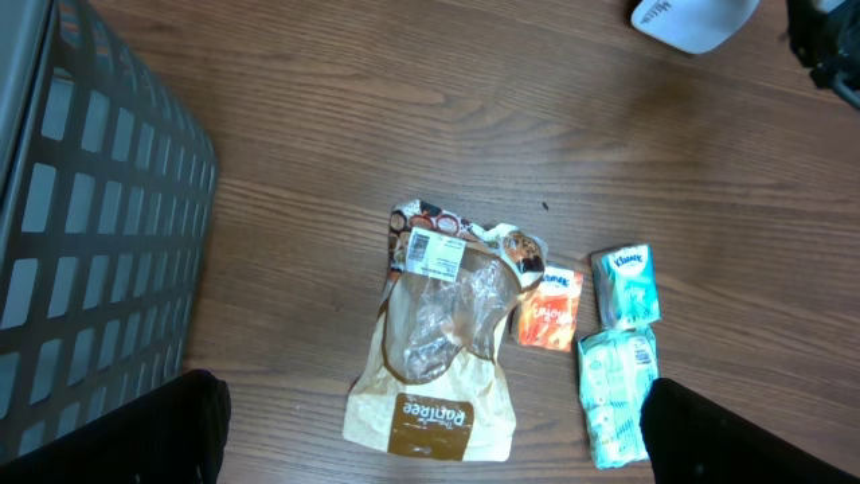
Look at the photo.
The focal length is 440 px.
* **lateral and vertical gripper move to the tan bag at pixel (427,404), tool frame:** left: 0.1 inches / down: 8.5 inches
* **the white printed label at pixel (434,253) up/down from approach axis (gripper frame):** down: 4.0 inches
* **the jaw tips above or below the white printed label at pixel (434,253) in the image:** below
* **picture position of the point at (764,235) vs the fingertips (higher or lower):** higher
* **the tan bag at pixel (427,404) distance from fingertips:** 11.8 inches
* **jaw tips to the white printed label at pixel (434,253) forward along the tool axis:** 10.4 inches
